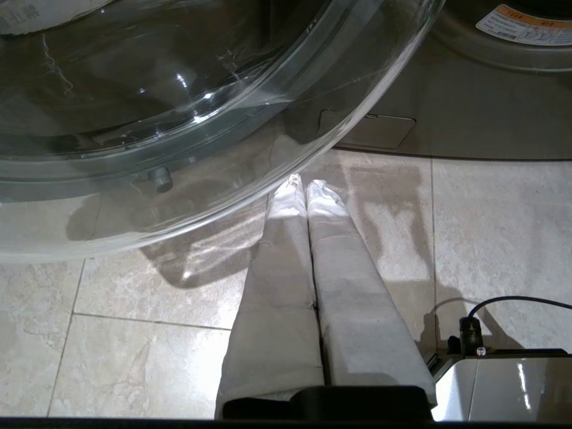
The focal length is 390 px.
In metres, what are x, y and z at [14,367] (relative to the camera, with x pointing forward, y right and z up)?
(0.689, -0.503, -0.283)

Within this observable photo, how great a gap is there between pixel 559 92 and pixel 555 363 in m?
0.41

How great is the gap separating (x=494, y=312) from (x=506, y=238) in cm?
15.4

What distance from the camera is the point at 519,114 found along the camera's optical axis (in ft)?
2.26

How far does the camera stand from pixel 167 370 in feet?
2.30

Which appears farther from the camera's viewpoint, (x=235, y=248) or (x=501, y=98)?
(x=235, y=248)

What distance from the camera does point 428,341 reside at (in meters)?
0.74

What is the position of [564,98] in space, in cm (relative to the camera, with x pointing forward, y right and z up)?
(64.6, 44.6, 18.7)

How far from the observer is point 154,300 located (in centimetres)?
73.8

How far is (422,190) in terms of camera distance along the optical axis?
2.741ft

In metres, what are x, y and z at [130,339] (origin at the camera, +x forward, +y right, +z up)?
(0.715, -0.295, -0.236)

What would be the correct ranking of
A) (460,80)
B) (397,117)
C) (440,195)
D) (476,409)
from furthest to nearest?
1. (440,195)
2. (397,117)
3. (460,80)
4. (476,409)

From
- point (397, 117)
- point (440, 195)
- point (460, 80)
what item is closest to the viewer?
point (460, 80)

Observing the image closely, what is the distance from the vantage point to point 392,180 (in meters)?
0.84

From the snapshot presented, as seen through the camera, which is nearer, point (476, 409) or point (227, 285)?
point (476, 409)

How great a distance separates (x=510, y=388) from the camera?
1.566 feet

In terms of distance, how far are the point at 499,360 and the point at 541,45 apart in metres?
0.44

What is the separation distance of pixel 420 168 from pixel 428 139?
3.42 inches

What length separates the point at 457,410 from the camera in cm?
46.7

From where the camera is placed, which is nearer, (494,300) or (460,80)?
(460,80)

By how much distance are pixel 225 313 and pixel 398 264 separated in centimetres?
35.2

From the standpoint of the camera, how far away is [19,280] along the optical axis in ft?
2.42

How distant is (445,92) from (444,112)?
5.9 centimetres
